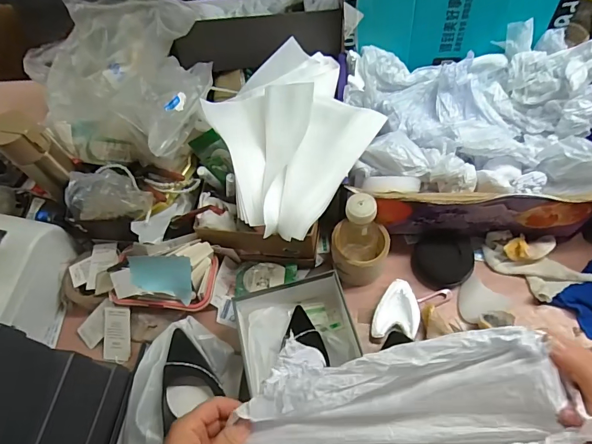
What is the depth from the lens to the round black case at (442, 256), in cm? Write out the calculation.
Edges: (410, 260), (474, 260)
Actual size parallel to the image plane ≈ 10.4 cm
Apparent size = 474 − 410 = 64 px
Focal length ≈ 400 px
Depth = focal length × actual size / apparent size = 400 × 10.4 / 64 = 65.0 cm
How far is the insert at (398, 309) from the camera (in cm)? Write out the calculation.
Edges: (406, 281), (372, 337)
Actual size parallel to the image plane ≈ 10.1 cm
Apparent size = √((406 − 372)² + (337 − 281)²) = 66 px
Depth = focal length × actual size / apparent size = 400 × 10.1 / 66 = 61.2 cm
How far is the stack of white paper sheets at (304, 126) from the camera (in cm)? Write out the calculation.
Edges: (249, 225), (378, 111)
Actual size parallel to the image plane ≈ 26.9 cm
Apparent size = √((378 − 249)² + (225 − 111)²) = 172 px
Depth = focal length × actual size / apparent size = 400 × 26.9 / 172 = 62.6 cm
